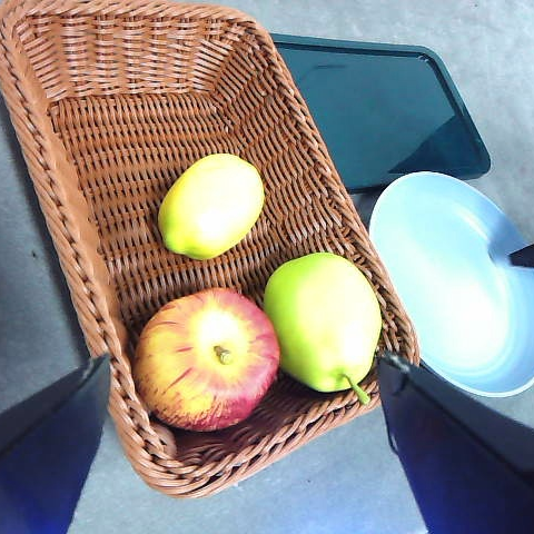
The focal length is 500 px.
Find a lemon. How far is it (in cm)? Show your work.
Location: (213, 205)
Endpoints: (169, 250), (254, 165)
Size in pixels = sqrt((254 - 169)^2 + (250 - 165)^2) = 120 px
True size ≈ 7.8 cm
Depth = focal length * true size / size in pixels = 500 * 7.8 / 120 = 32.5 cm
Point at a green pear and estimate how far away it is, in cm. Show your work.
Location: (324, 317)
Endpoints: (309, 386), (333, 254)
Size in pixels = sqrt((333 - 309)^2 + (386 - 254)^2) = 134 px
True size ≈ 8.0 cm
Depth = focal length * true size / size in pixels = 500 * 8.0 / 134 = 29.9 cm
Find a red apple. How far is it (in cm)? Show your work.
Location: (206, 358)
Endpoints: (185, 296), (228, 426)
Size in pixels = sqrt((228 - 185)^2 + (426 - 296)^2) = 137 px
True size ≈ 6.7 cm
Depth = focal length * true size / size in pixels = 500 * 6.7 / 137 = 24.5 cm
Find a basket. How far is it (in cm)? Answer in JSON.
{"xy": [50, 167], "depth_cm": 26.1}
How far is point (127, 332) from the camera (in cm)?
29.6
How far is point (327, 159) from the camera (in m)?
0.36
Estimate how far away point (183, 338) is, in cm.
24.1
